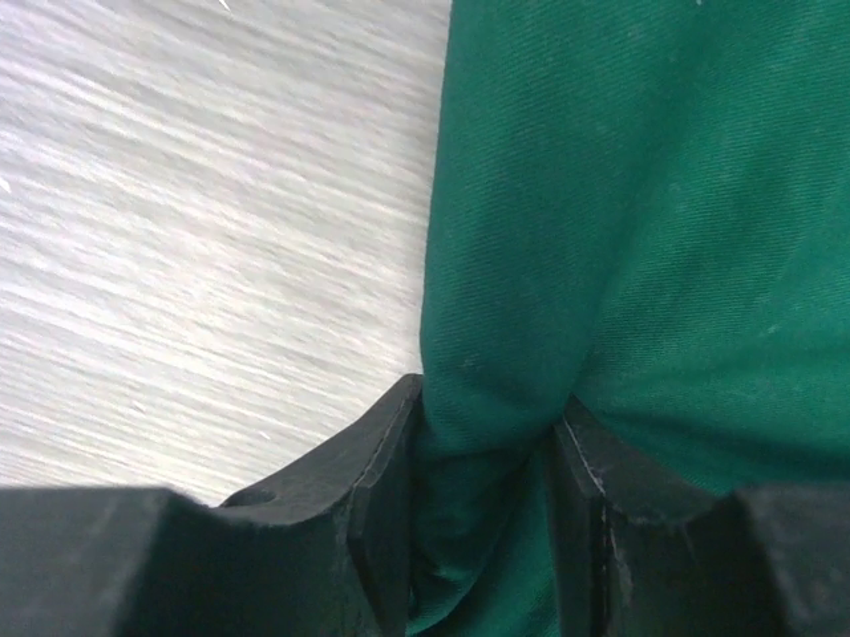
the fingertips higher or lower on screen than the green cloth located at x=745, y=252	lower
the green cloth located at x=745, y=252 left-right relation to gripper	right
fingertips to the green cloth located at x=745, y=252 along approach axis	3 cm
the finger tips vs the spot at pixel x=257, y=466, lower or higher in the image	higher
